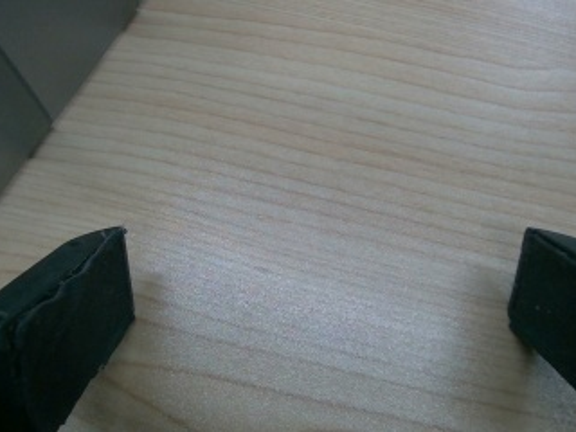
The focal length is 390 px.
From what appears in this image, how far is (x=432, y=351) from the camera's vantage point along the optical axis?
0.10 m

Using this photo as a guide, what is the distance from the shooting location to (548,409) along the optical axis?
0.09 m

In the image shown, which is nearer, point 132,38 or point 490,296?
point 490,296

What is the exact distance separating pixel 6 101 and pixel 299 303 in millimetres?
98

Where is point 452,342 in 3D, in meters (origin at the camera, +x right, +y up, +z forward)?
(0.041, -0.032, 0.097)

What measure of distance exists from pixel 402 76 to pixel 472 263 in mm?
70

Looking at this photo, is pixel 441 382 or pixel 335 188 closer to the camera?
pixel 441 382

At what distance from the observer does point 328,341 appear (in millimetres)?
98

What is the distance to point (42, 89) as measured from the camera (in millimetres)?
118

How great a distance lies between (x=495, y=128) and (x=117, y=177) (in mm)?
121

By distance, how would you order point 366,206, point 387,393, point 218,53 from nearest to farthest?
point 387,393
point 366,206
point 218,53

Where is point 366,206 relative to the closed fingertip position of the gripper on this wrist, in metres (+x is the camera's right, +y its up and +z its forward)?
(0.015, 0.009, 0.002)

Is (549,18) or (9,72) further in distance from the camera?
(549,18)

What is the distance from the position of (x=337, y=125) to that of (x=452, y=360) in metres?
0.08

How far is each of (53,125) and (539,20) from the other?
182 mm

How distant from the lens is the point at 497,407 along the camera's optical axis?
0.298 feet

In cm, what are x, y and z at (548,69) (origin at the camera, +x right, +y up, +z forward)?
(9.3, 5.3, 13.9)

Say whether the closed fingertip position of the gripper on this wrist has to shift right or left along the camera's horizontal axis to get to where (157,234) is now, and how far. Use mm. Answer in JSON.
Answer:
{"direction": "left", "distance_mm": 45}

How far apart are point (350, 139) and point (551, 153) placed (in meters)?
0.06

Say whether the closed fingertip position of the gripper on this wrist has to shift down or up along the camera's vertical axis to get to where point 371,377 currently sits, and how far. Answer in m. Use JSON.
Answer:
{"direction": "down", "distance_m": 0.032}

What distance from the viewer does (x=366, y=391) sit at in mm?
92

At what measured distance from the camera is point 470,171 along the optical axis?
0.394ft

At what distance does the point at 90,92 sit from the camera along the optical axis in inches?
5.28

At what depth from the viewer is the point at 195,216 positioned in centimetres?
11.3

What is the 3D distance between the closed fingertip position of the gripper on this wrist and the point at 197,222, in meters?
0.04

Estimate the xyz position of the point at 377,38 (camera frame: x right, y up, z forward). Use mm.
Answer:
(33, 67, 147)

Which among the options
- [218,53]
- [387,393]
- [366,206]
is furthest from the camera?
[218,53]
